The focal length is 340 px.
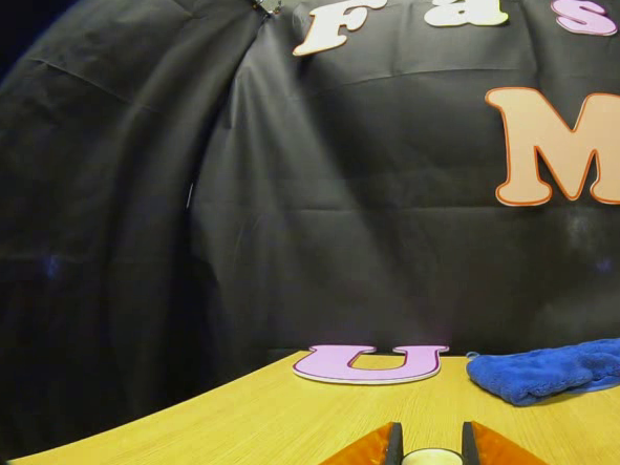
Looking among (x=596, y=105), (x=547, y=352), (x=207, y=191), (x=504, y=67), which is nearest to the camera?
(x=547, y=352)

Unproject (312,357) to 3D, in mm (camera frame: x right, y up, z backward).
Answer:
(-9, -287, -656)

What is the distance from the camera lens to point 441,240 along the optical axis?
0.695 m

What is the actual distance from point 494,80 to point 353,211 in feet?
1.665

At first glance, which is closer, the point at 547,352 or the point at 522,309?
the point at 547,352

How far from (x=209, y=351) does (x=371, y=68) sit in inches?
36.78

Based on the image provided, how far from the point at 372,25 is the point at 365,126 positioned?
0.445 metres

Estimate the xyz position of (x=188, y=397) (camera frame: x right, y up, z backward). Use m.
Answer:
(-0.355, -0.440, -0.737)

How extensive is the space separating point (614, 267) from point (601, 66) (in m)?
0.612

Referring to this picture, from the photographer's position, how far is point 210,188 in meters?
0.876

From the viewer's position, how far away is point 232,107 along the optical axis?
0.947 metres

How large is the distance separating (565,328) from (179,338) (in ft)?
3.004

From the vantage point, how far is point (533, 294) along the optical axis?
586mm

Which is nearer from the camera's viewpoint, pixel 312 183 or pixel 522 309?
pixel 522 309

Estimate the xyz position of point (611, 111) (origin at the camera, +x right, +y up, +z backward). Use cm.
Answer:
(64.4, 36.7, -50.2)

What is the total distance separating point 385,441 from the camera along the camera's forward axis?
0.406 feet

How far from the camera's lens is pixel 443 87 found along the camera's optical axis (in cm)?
71.3

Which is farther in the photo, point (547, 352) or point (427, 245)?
point (427, 245)

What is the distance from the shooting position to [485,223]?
64.7cm

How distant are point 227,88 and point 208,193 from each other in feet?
1.317

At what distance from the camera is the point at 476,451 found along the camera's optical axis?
0.097 metres

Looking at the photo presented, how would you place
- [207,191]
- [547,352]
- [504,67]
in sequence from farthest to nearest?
[207,191] → [504,67] → [547,352]

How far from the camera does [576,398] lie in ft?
0.916
